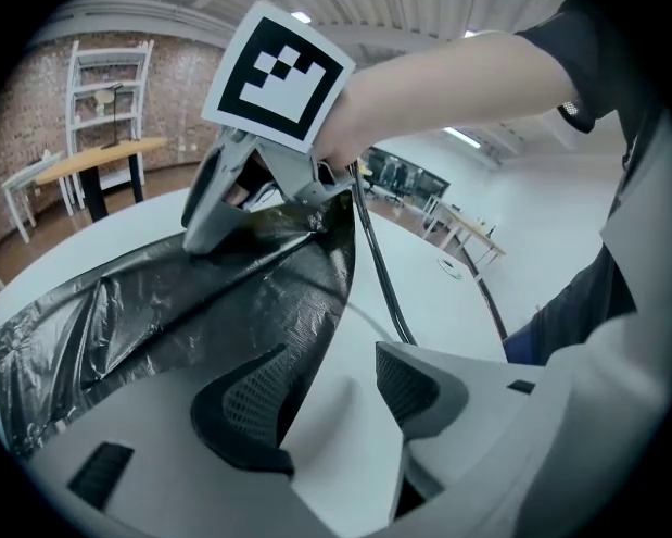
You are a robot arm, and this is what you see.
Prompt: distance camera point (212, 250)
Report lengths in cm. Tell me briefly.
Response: Relative to the camera, point (212, 250) sits at a depth of 14.9 centimeters.

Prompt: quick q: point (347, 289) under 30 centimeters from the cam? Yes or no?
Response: yes

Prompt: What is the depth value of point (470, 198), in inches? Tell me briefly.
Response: Point (470, 198) appears at a camera distance of 143.5 inches.

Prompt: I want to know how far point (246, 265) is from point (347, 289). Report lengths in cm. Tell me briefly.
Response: The Euclidean distance from point (246, 265) to point (347, 289) measures 10.7 centimeters.

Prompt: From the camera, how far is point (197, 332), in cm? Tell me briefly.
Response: In this image, the depth of point (197, 332) is roughly 9.3 centimeters.

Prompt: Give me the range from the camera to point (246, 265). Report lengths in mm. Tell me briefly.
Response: The range from the camera to point (246, 265) is 150 millimeters.

